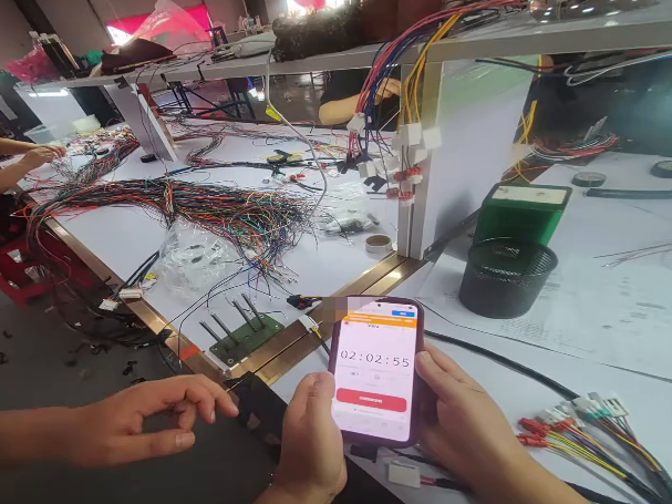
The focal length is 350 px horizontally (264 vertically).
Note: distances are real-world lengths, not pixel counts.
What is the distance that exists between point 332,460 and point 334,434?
23 millimetres

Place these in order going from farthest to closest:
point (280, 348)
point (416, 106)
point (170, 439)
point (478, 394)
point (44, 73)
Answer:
point (44, 73) > point (280, 348) > point (416, 106) > point (478, 394) > point (170, 439)

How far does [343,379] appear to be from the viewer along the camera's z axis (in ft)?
1.102

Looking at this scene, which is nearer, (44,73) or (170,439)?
(170,439)

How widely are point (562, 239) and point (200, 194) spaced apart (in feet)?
2.424

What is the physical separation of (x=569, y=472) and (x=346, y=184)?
684 mm

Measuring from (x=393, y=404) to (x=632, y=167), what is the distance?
75.7 centimetres

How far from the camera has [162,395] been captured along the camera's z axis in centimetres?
25.6

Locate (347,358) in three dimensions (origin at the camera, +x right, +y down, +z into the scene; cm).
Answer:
(0.8, 13.6, 34.3)

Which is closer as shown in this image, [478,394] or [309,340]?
[478,394]

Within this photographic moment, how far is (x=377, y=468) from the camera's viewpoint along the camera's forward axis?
327mm

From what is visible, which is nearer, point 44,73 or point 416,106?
point 416,106

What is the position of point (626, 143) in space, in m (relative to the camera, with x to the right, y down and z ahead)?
(0.561, -0.285, 0.811)

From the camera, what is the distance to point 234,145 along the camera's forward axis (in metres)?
1.207

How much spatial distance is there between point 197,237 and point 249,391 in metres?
0.368

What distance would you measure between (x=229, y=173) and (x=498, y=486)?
97.8 cm

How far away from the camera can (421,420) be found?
32.3cm

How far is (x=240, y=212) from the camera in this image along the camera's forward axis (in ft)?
2.365

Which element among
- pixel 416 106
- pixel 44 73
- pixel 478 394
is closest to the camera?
pixel 478 394

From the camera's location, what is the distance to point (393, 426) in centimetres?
32.0

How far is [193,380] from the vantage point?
0.275 m

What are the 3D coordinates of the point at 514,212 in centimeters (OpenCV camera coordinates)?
(20.9, -6.3, 46.9)

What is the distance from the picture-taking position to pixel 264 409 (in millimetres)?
375
